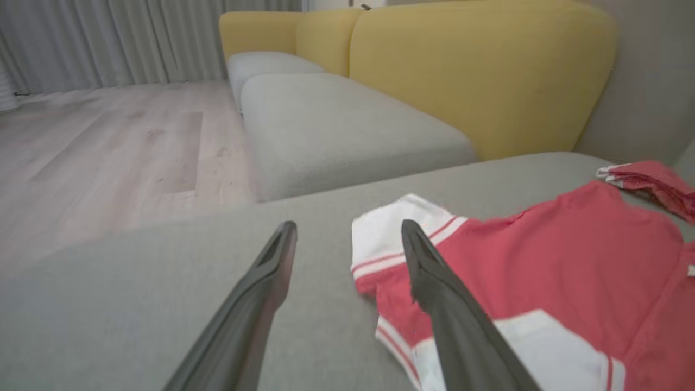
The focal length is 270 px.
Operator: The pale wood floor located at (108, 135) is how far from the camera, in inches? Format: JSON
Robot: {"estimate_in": 60.7}
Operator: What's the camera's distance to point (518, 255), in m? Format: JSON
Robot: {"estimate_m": 0.277}
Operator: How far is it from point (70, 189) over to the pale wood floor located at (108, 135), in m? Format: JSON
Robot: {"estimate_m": 0.673}
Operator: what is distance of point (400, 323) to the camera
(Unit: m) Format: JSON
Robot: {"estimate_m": 0.201}
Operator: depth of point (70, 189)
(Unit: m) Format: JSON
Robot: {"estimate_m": 1.050}
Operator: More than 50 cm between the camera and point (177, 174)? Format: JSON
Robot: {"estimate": true}
